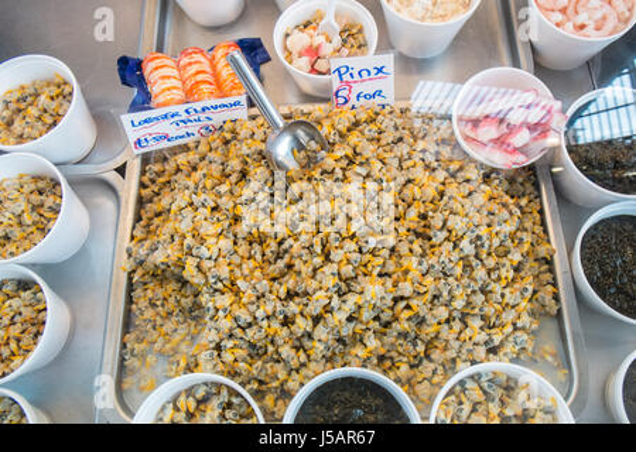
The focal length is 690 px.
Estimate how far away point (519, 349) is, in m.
0.60
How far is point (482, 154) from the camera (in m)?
0.64
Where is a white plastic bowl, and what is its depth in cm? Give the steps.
Pixel: (354, 375)
Edge pixels: (298, 391), (406, 393)
Apparent size = √((406 - 298)² + (393 - 391)²) = 108 px
Actual size ≈ 8.3 cm
Distance from the camera = focal length × actual size / apparent size = 690 × 8.3 / 108 = 53.0 cm
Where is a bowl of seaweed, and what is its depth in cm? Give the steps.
Pixel: (351, 400)
Edge pixels: (291, 400), (411, 401)
Apparent size = √((411 - 291)² + (401 - 400)²) = 120 px
Actual size ≈ 9.4 cm
Distance from the camera = focal length × actual size / apparent size = 690 × 9.4 / 120 = 54.0 cm
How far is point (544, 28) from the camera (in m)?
0.68
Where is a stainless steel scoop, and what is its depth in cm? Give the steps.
Pixel: (283, 130)
Edge pixels: (229, 54), (310, 165)
Apparent size = √((310 - 229)² + (165 - 54)²) = 137 px
Actual size ≈ 12.2 cm
Distance from the camera = focal length × actual size / apparent size = 690 × 12.2 / 137 = 61.4 cm
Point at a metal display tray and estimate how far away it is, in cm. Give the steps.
Pixel: (546, 335)
Edge pixels: (113, 301), (575, 310)
Apparent size = √((575 - 113)² + (310 - 301)²) = 462 px
Actual size ≈ 41.0 cm
Distance from the camera = focal length × actual size / apparent size = 690 × 41.0 / 462 = 61.2 cm
